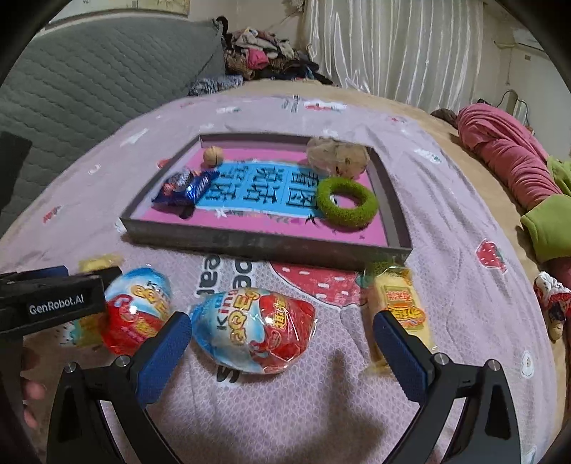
Query: If you measured from the camera, would the Oreo packet at pixel (186, 187) or the yellow wafer packet at pixel (400, 307) be closer? Reply in plain English.
Result: Comparing the Oreo packet at pixel (186, 187) and the yellow wafer packet at pixel (400, 307), the smaller distance from the camera belongs to the yellow wafer packet.
Query: I want to know how far the shallow grey box at pixel (264, 243) is from the camera. Reply in plain English.
Result: The shallow grey box at pixel (264, 243) has a depth from the camera of 187 millimeters.
Query: Which is nearer to us in this shot, the walnut at pixel (213, 156) or the surface at (262, 354)? Reply in plain English.
Result: Of the surface at (262, 354) and the walnut at pixel (213, 156), the one nearer the lens is the surface at (262, 354).
Query: Is the surface at (247, 361) nearer than 80 millimeters to the camera or not?
Result: nope
Query: Give the depth of the beige scrunchie at pixel (337, 157) relative to the camera. Reply in plain English.
Result: Seen from the camera, the beige scrunchie at pixel (337, 157) lies at a depth of 251 millimeters.
Query: is the blue-and-red egg-shaped toy packet at pixel (257, 330) closer than 260 millimeters to the camera
Result: yep
Query: Can you tell me which is farther away, the surface at (190, 377) or the surface at (290, 149)? Reply in plain English.
Result: Between the surface at (190, 377) and the surface at (290, 149), the greater distance from the camera belongs to the surface at (290, 149).
